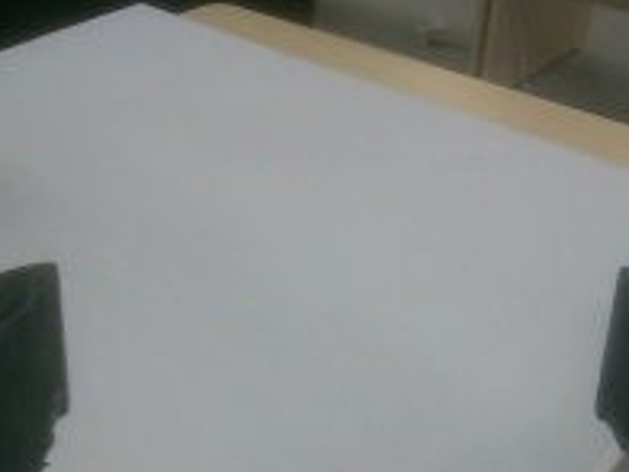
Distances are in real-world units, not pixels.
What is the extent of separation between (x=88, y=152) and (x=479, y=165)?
0.810 ft

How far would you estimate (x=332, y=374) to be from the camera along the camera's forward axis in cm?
29.7

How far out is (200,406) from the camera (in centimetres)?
28.2

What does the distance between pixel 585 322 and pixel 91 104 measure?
0.36m

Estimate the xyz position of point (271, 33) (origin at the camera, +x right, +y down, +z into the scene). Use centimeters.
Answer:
(-4.2, -18.8, 65.3)

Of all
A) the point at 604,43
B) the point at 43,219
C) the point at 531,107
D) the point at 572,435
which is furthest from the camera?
the point at 604,43

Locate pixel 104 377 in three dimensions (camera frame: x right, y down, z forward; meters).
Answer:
(-0.091, 0.061, 0.294)

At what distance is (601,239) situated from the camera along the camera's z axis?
0.37 meters

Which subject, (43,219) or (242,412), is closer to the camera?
(242,412)

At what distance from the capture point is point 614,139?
496 mm

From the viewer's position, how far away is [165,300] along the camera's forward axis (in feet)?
1.09

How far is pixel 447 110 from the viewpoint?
48.8 cm

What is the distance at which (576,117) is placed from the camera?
52.3cm

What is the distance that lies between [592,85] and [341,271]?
1.92 m

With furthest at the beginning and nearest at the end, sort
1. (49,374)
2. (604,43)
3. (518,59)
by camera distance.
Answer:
(604,43) → (518,59) → (49,374)

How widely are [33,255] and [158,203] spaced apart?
0.08 meters

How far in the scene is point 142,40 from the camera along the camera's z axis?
1.945ft

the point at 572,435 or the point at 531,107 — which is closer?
the point at 572,435

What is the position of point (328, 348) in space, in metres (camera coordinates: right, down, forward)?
(0.006, 0.050, 0.309)

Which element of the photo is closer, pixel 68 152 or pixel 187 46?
pixel 68 152

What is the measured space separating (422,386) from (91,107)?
32.7 centimetres

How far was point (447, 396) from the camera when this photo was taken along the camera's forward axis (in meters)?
0.29

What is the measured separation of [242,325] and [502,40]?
5.663ft
